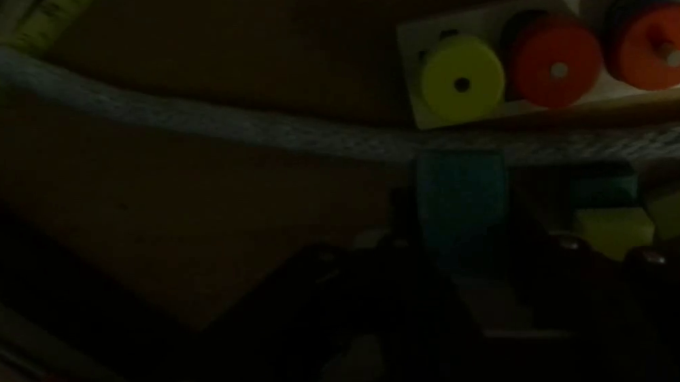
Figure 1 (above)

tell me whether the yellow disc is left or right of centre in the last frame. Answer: right
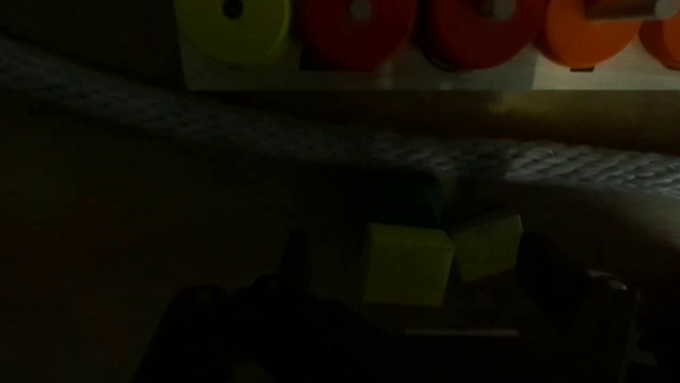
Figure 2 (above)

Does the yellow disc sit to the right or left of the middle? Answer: left
